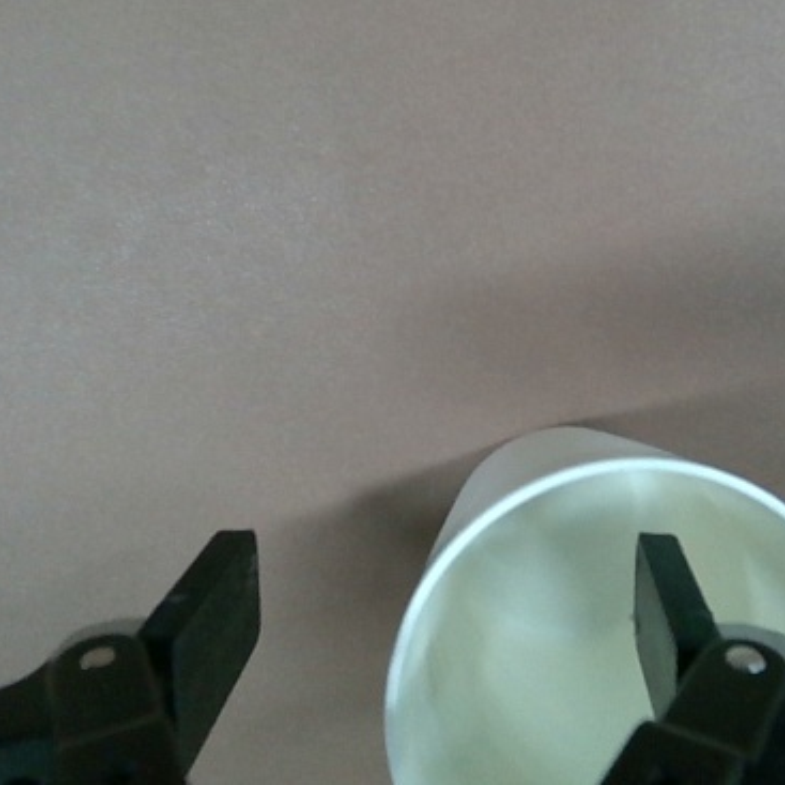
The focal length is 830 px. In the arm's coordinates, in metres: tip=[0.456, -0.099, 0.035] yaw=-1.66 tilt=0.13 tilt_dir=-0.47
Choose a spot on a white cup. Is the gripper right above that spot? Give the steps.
White cup: at (516, 687)
Where the gripper would land: (444, 594)
Offset right in the picture ≈ 0.016 m
Offset up in the picture ≈ -0.033 m
Picture right, in the arm's axes = (cos(yaw), sin(yaw)) = (cos(-1.66), sin(-1.66)) = (-0.089, -0.996)
Picture up, in the arm's axes = (-sin(yaw), cos(yaw)) = (0.996, -0.089)
Move = offset right × picture right + offset up × picture up = 0.016 × (-0.089, -0.996) + (-0.033) × (0.996, -0.089) = (-0.034, -0.013) m
New position = tip + move = (0.456, -0.099) + (-0.034, -0.013) = (0.422, -0.112) m
Distance to move = √((-0.034)² + (-0.013)²) = 0.036 m
Lined up (within 0.02 m)? 0.036 ≥ 0.02, so no
